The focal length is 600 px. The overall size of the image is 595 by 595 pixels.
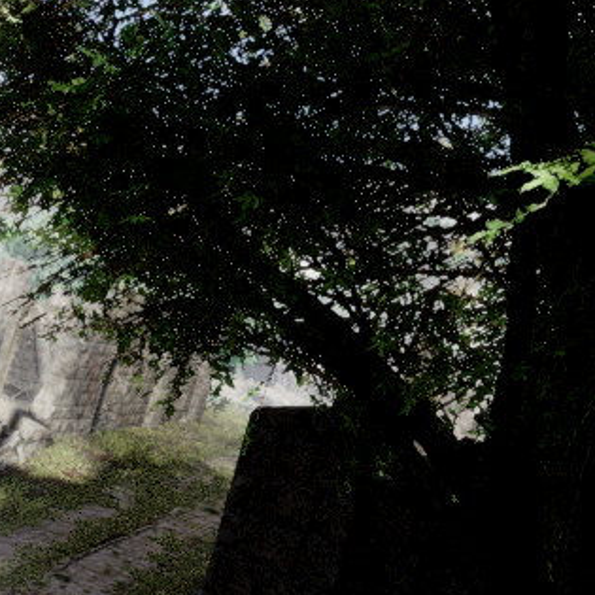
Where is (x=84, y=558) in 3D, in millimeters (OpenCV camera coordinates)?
(-4555, 5294, 13151)

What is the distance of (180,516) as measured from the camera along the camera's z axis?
57.7ft

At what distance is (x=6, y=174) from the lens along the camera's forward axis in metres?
5.53

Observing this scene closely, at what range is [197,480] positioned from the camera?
21.3 m

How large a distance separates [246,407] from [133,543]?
190 ft

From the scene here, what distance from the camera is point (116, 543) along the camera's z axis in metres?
14.4

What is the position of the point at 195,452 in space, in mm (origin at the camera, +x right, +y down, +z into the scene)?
(-4454, 6188, 26033)

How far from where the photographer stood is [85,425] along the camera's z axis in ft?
77.5

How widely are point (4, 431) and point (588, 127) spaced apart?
64.9 feet

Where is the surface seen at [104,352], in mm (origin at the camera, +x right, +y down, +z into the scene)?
(-7709, 2010, 23603)

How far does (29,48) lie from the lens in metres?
2.99

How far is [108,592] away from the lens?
11953mm

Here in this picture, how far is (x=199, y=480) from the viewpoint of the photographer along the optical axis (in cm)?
2133

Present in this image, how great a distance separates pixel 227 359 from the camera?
3.53 m
